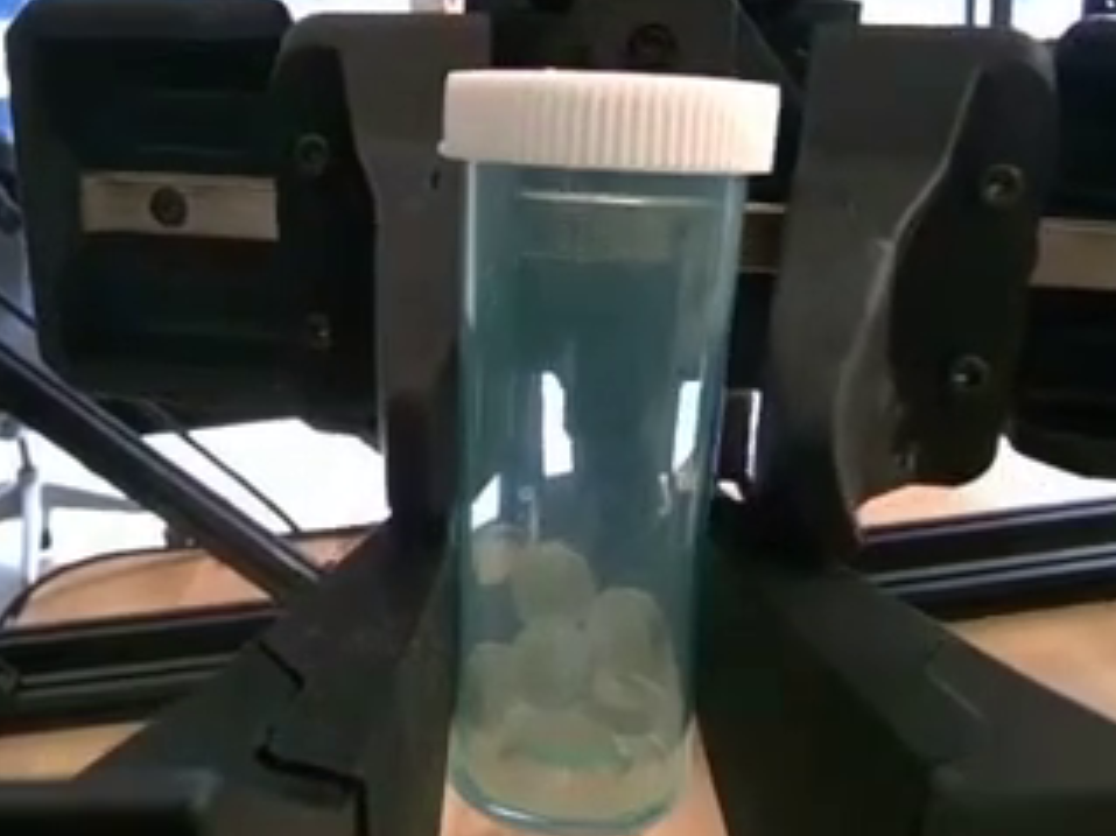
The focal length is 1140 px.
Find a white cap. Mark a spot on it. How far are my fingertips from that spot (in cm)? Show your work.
Where the fingertips would meet: at (578, 538), depth ≈ 10.9 cm
White cap: at (582, 120), depth ≈ 8.4 cm
Ahead = object depth − fingertip depth = 8.4 − 10.9 = -2.5 cm
Right of the fingertips ≈ -0.2 cm
Down from the fingertips ≈ -3.5 cm
Distance = √(ahead² + right² + down²) = √((-2.5)² + (-0.2)² + (-3.5)²) = 4.3 cm
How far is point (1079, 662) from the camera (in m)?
0.52
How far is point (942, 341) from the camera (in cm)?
14.7
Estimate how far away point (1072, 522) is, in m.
0.60
